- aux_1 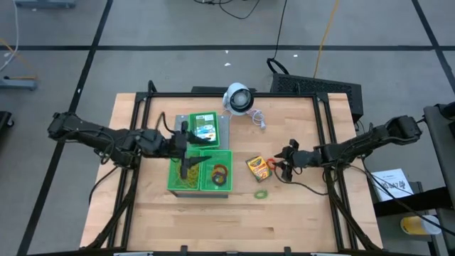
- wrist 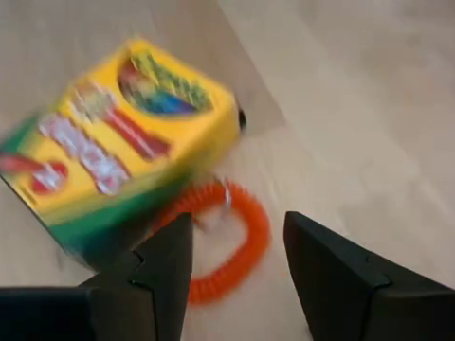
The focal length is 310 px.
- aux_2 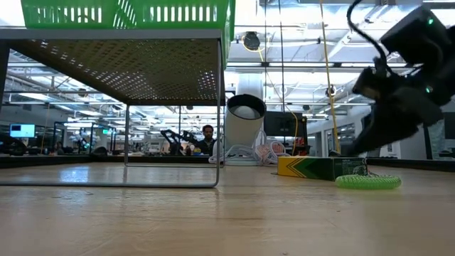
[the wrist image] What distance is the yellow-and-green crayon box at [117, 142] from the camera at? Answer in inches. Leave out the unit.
5
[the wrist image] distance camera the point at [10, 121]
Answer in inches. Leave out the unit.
7
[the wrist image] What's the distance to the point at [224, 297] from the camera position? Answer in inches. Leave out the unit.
5
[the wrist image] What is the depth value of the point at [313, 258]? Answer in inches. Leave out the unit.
3
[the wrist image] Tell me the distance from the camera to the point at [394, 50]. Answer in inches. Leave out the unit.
8
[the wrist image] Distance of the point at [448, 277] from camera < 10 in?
yep
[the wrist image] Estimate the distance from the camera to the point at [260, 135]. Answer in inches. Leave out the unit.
7
